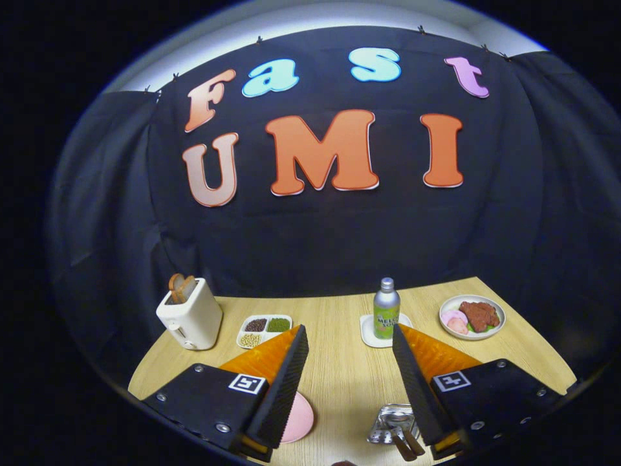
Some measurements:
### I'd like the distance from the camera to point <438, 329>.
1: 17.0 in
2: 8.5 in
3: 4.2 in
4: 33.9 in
1: 17.0 in

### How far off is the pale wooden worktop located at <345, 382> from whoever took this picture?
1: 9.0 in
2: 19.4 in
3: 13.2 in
3: 13.2 in

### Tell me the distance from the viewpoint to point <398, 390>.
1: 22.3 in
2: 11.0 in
2: 11.0 in

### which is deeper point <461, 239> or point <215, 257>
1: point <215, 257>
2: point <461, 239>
1: point <215, 257>

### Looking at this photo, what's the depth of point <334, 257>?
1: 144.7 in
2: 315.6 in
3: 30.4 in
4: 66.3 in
3: 30.4 in

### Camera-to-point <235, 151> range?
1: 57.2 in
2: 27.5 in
2: 27.5 in

